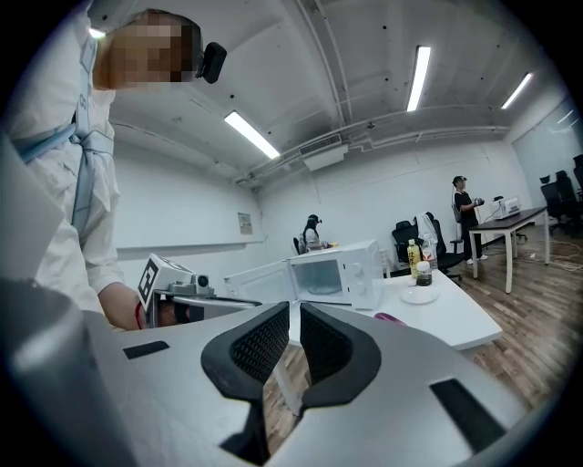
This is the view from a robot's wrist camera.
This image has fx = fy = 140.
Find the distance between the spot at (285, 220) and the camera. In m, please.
3.668 meters or so.
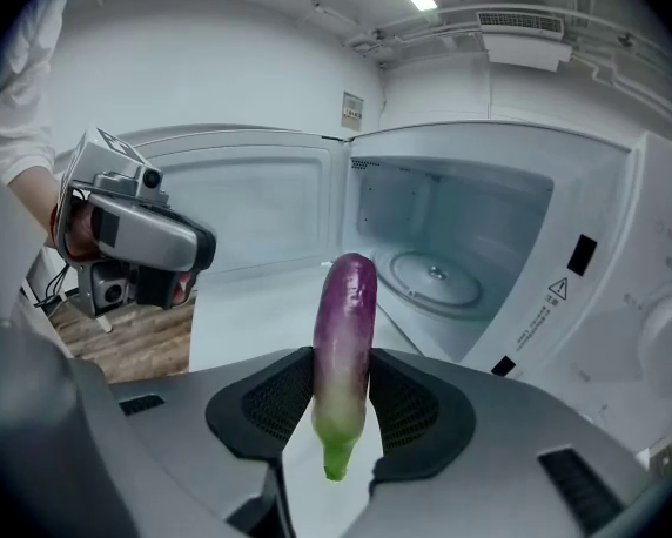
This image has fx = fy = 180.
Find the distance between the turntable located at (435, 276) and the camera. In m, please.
0.290 meters or so.
